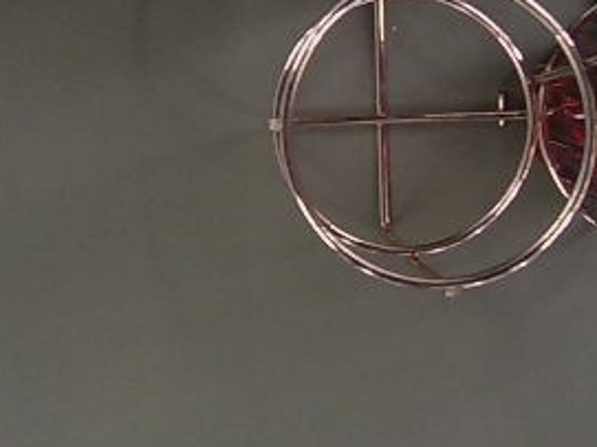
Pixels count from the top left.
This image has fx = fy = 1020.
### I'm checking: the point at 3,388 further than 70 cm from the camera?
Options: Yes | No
No

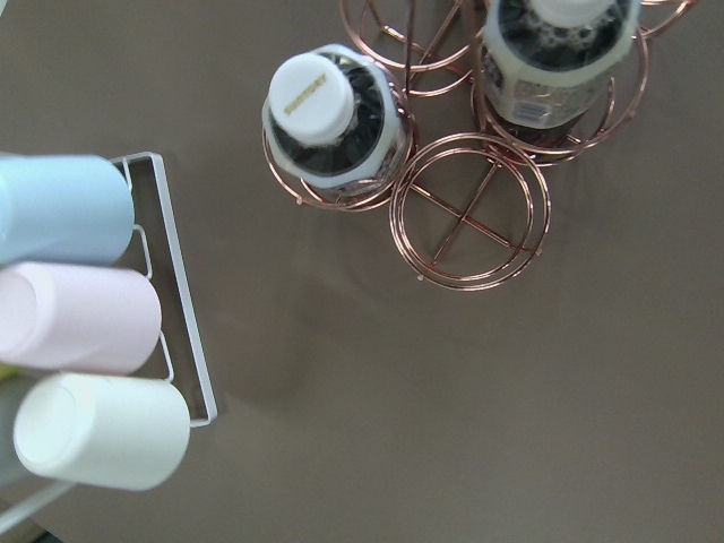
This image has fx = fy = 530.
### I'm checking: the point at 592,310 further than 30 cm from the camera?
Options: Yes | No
Yes

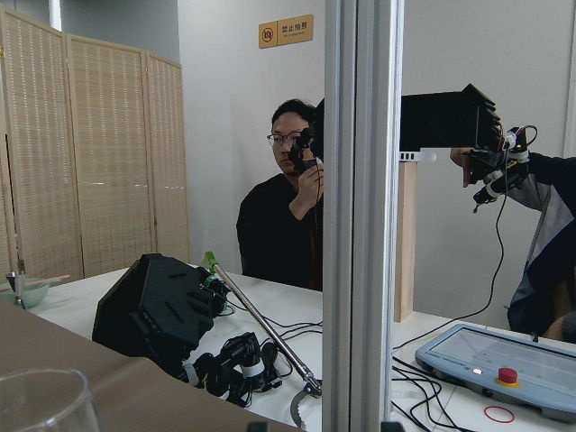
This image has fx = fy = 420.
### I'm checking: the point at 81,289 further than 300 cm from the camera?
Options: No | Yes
No

